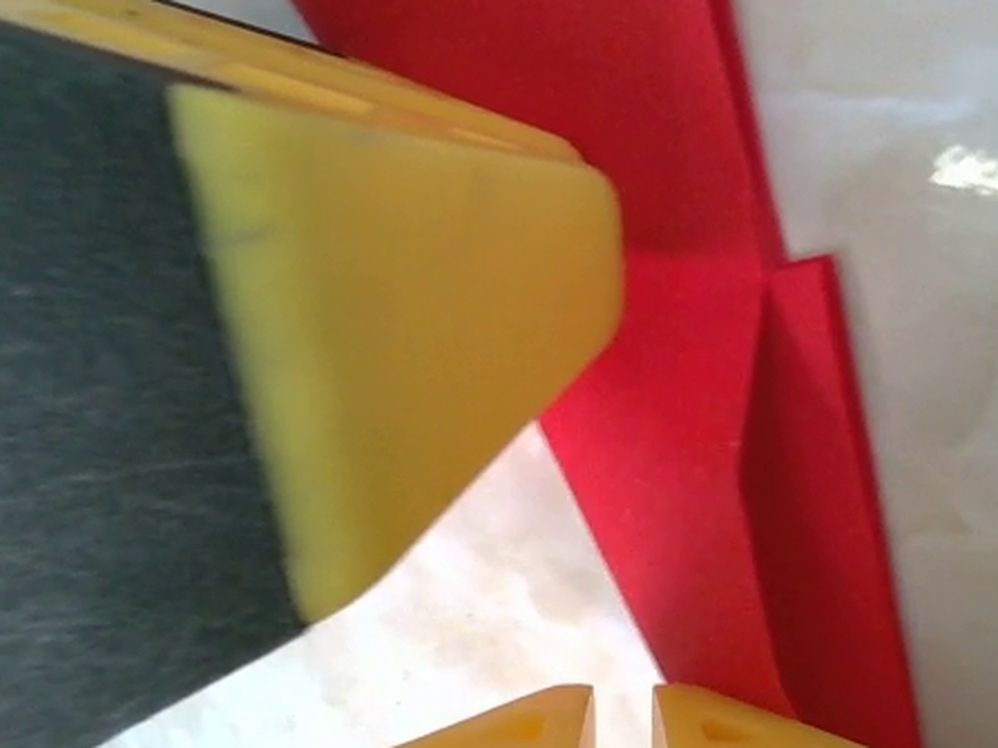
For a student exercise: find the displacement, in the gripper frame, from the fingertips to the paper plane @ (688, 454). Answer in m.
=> 0.006 to the right, 0.026 up and 0.012 forward
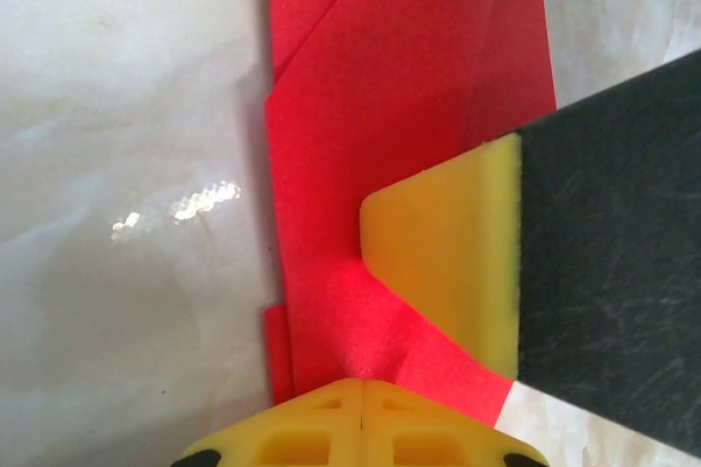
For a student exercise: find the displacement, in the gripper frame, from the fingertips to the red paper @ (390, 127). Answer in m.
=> 0.006 to the right, 0.049 up and 0.030 forward
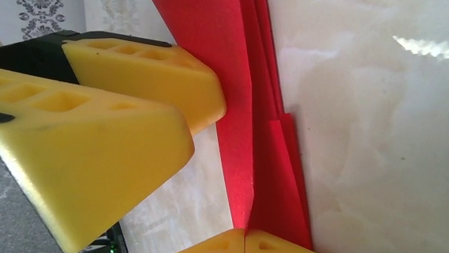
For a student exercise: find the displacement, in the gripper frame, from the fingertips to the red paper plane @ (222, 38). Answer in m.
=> 0.007 to the left, 0.056 up and 0.028 forward
